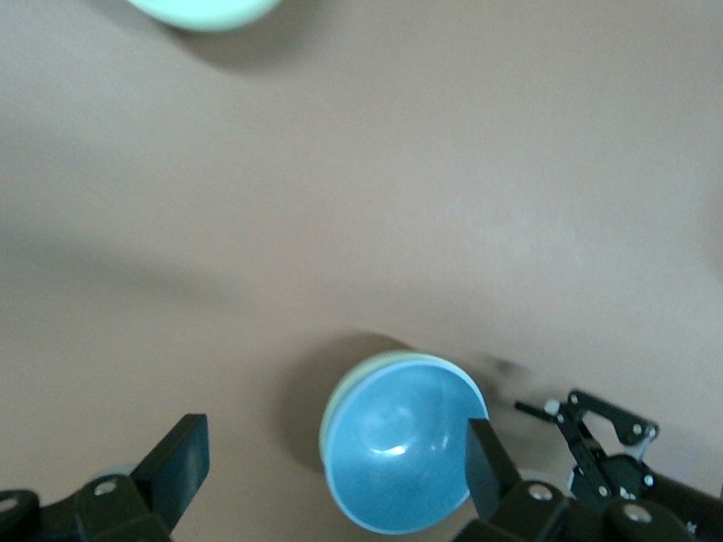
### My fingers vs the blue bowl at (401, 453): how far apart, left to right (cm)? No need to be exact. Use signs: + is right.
+4

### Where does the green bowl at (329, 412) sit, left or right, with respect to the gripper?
left

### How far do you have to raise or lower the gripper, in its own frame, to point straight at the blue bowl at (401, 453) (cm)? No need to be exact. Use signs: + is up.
-11

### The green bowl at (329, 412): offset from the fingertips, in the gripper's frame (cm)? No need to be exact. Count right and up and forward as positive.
-2, -5, +16

